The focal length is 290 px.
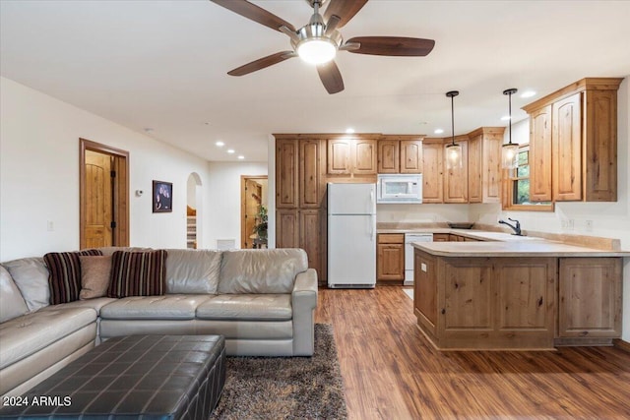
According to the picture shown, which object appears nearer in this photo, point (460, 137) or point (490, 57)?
point (490, 57)

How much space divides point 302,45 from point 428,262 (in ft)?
7.48

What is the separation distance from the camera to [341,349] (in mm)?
2689

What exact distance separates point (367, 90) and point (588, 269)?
2.70m

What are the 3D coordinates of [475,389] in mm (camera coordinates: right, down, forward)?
(1155, 1285, 2111)

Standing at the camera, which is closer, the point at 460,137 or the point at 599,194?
the point at 599,194

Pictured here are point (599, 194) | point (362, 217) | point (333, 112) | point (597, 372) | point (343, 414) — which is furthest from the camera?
point (362, 217)

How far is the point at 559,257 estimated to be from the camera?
270 centimetres

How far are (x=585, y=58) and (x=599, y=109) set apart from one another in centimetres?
68

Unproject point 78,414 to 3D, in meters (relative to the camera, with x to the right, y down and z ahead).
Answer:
(-1.02, 0.88, 1.27)

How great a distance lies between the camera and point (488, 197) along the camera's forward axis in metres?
4.66

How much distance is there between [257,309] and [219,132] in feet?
10.8

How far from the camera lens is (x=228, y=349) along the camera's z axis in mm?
2496

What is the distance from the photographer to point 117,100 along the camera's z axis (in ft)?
10.9

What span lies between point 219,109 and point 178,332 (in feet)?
8.43

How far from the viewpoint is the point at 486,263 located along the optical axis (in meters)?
2.71

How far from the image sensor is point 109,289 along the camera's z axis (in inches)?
110

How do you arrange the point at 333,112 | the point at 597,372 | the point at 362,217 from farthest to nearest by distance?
the point at 362,217
the point at 333,112
the point at 597,372

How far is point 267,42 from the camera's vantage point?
2205 millimetres

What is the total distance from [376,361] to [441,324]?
0.72 meters

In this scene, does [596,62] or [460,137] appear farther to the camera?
[460,137]

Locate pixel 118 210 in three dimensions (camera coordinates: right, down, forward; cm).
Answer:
(-293, 1, 439)

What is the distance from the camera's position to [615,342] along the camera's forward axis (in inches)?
109
